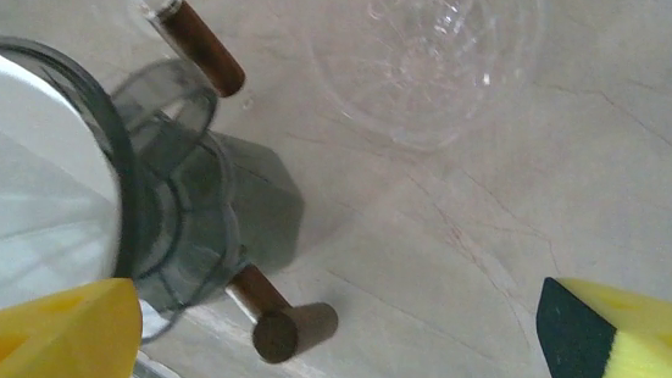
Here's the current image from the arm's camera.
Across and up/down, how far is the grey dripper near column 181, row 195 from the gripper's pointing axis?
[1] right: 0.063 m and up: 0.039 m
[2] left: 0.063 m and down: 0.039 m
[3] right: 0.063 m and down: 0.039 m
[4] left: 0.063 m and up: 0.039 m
2
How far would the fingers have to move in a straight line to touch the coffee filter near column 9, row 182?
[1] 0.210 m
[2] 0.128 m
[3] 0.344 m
2
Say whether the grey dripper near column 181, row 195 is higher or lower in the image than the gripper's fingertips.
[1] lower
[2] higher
2
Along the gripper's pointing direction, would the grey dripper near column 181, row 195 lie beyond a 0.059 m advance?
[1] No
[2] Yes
2
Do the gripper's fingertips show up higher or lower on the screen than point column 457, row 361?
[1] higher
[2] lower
1
